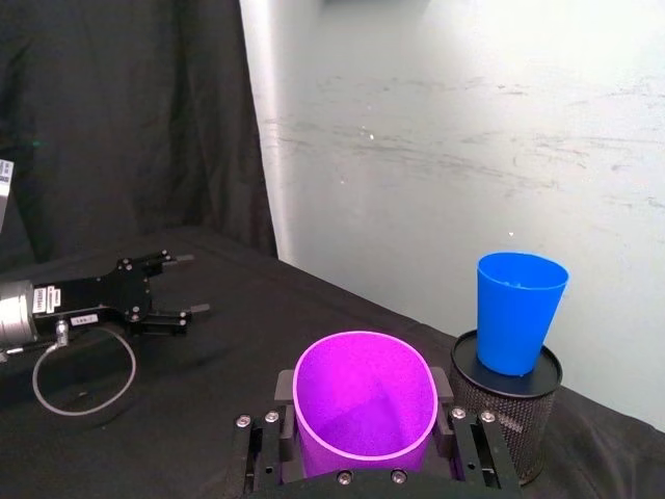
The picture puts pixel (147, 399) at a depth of 42 cm.
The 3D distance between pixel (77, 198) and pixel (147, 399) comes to 55 cm.
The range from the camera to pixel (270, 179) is 112 cm.
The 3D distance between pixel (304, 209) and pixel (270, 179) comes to 13 cm.
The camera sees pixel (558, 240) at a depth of 67 cm.
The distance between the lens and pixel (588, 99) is 58 cm.
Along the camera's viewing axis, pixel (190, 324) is 55 cm out.
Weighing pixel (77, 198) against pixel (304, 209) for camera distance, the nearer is pixel (77, 198).
